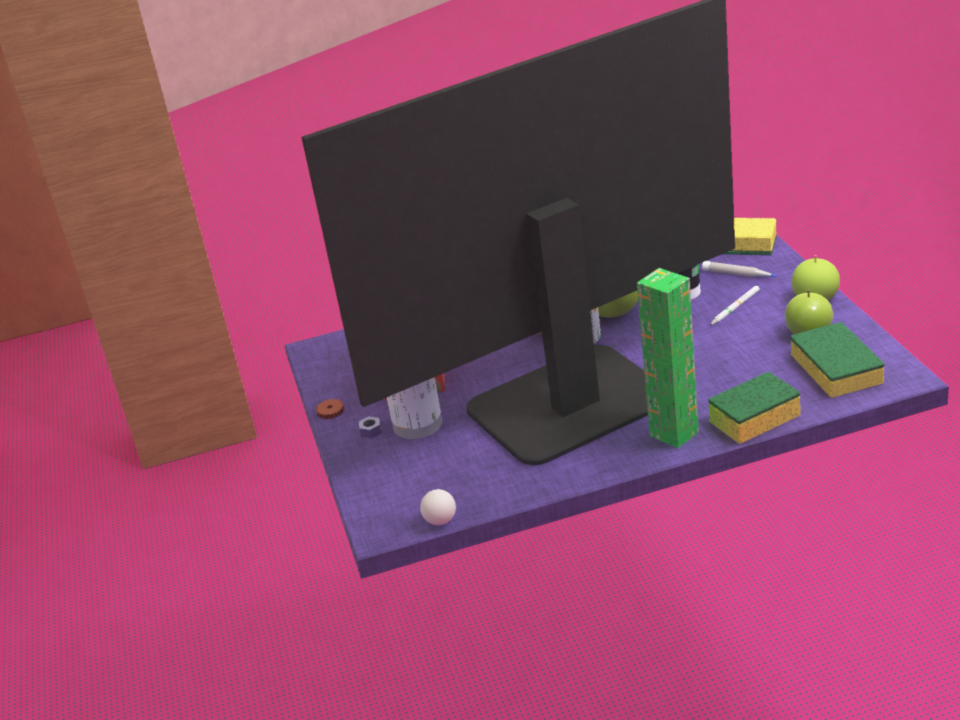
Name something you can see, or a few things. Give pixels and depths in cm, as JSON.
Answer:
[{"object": "box", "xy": [668, 356], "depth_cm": 152.3}]

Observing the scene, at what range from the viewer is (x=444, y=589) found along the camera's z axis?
8.553 ft

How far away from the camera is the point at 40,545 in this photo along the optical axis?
289.7cm

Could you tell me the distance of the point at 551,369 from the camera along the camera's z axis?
163.1 cm

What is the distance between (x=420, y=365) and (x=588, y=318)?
21.4cm

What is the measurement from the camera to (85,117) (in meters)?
2.656

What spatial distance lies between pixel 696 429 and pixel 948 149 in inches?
103.43

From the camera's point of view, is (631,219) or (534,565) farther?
(534,565)

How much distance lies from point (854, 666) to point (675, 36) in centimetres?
124.5

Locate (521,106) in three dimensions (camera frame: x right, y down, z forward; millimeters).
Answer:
(45, -275, 1470)

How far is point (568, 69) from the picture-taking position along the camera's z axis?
1.481 m

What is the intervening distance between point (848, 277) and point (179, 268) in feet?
5.359

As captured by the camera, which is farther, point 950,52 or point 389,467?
point 950,52

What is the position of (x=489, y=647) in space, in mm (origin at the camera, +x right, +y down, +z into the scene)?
(17, 522, 2459)

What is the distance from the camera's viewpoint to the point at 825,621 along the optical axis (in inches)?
94.53

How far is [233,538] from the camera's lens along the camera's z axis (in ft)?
9.277

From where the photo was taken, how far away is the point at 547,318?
5.206ft

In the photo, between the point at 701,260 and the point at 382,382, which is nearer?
the point at 382,382
